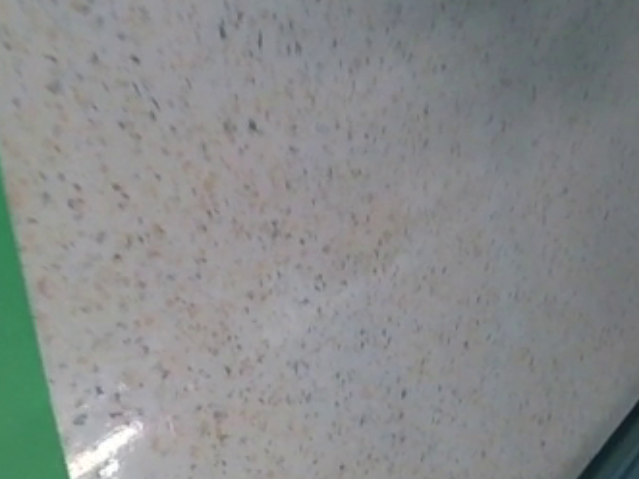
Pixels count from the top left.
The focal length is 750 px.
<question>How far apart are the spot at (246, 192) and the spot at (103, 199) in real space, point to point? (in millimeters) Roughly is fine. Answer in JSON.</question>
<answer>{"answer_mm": 55}</answer>
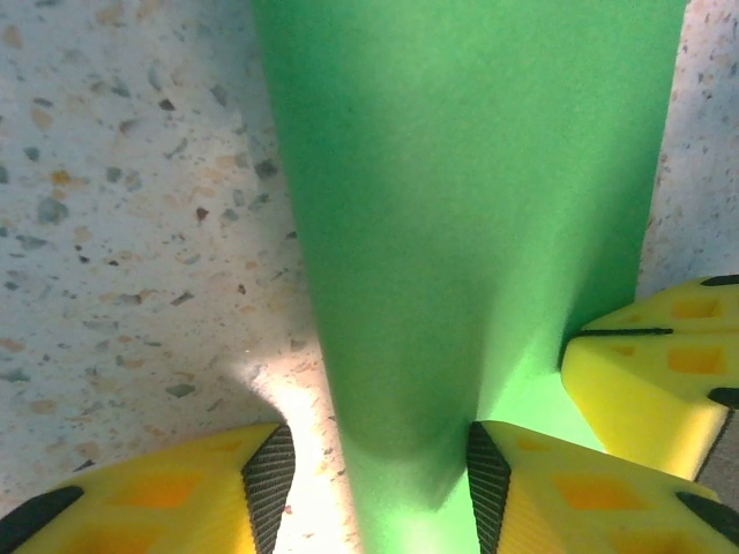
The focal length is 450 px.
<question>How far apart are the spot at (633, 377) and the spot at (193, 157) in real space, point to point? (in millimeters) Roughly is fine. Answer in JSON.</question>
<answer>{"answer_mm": 94}</answer>
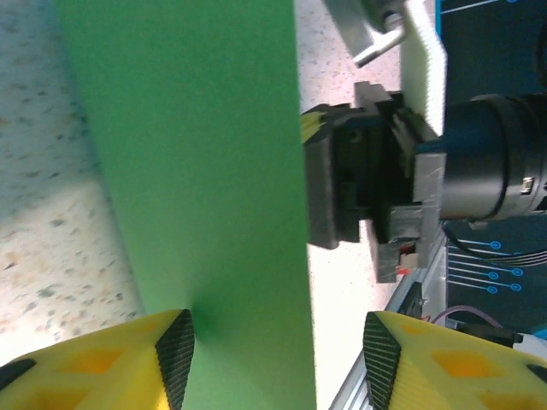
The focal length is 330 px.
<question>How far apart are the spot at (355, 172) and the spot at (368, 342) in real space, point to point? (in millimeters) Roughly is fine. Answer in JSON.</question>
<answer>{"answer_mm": 79}</answer>
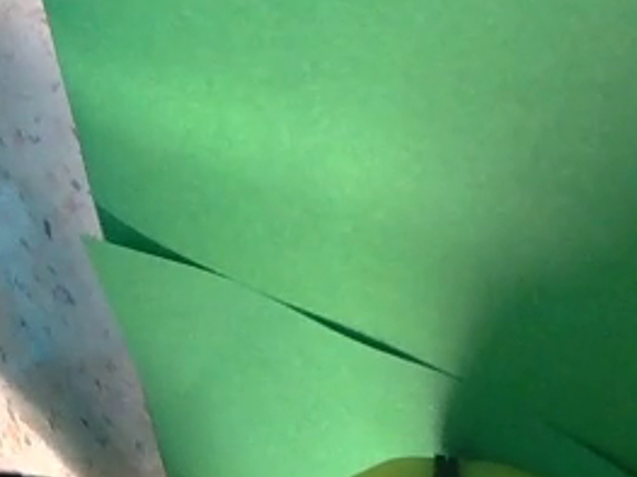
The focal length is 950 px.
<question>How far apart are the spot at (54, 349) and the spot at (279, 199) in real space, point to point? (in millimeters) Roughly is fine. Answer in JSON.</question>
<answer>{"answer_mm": 85}</answer>
